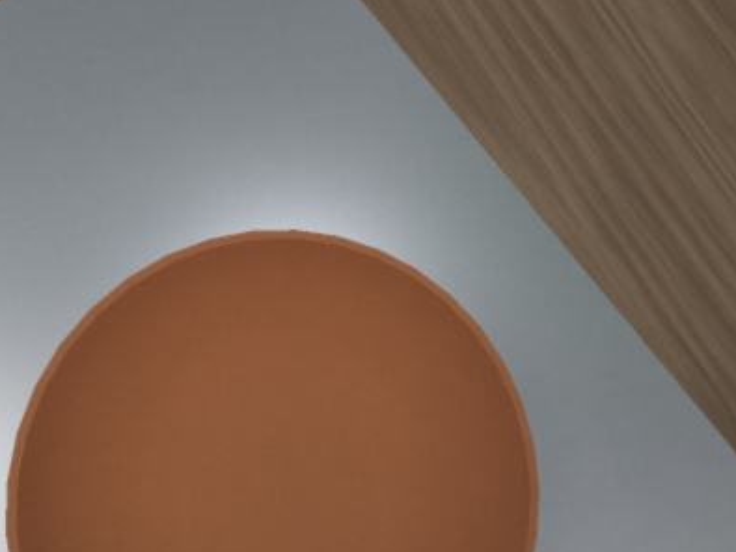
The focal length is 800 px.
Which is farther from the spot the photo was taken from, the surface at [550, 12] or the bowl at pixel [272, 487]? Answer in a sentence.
Between the surface at [550, 12] and the bowl at pixel [272, 487], the greater distance from the camera belongs to the surface at [550, 12].
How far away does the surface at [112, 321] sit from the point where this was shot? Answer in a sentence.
The distance between the lens and the surface at [112, 321] is 256mm.
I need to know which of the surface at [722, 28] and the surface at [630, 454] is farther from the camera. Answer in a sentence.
Measured from the camera, the farther of the surface at [722, 28] and the surface at [630, 454] is the surface at [722, 28].
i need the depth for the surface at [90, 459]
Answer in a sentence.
The z-distance from the camera to the surface at [90, 459] is 260mm.
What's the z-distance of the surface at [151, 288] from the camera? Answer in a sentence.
Judging by eye, the surface at [151, 288] is 259mm from the camera.
